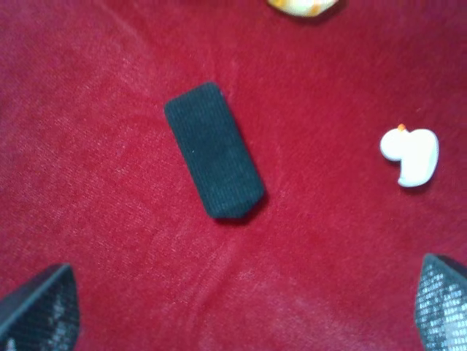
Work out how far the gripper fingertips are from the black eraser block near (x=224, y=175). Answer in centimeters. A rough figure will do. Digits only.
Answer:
27
